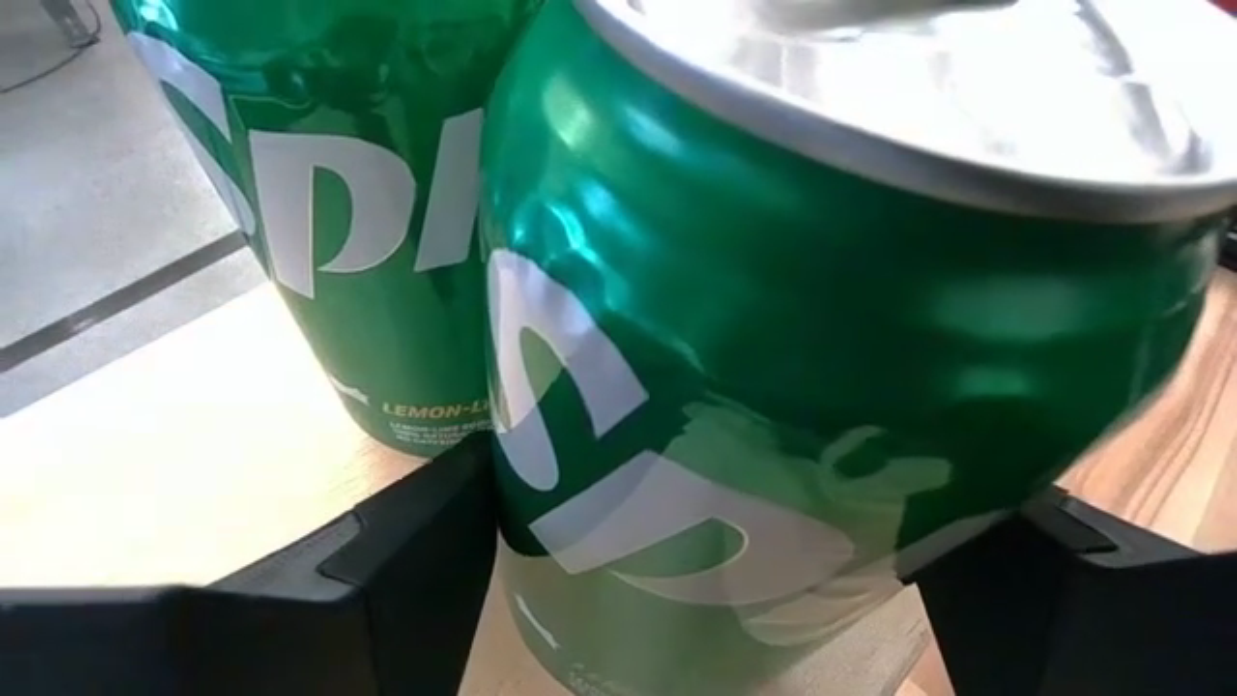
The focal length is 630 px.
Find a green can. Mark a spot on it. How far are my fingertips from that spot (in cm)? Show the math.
Where the fingertips would meet: at (680, 462), depth: about 11.0 cm
Green can: at (812, 368), depth: about 5.5 cm
Forward = object depth - fingertip depth = 5.5 - 11.0 = -5.5 cm
Right of the fingertips: about 0.6 cm
Down from the fingertips: about -1.8 cm
Straight-line distance = sqrt(forward^2 + right^2 + down^2) = sqrt((-5.5)^2 + 0.6^2 + (-1.8)^2) = 5.8 cm
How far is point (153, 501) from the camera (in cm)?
14.6
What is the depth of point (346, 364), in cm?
12.1
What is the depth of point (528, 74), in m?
0.07
